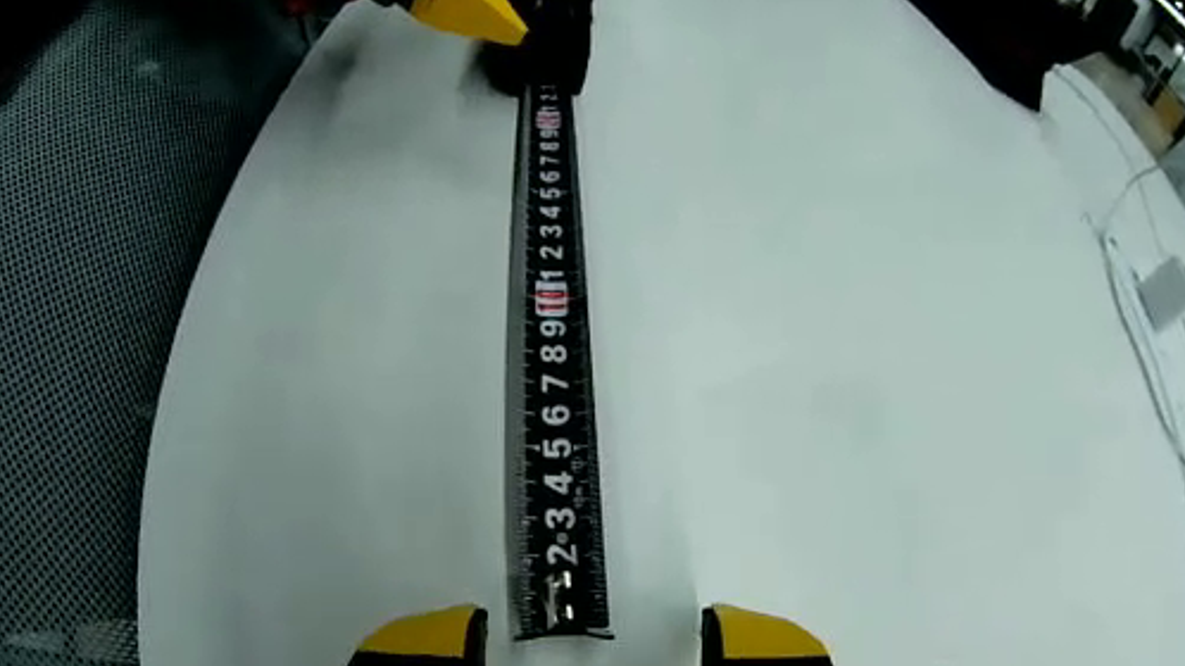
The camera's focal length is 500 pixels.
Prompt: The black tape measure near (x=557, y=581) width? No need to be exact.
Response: 24 mm

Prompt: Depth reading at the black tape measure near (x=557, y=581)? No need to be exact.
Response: 121 mm

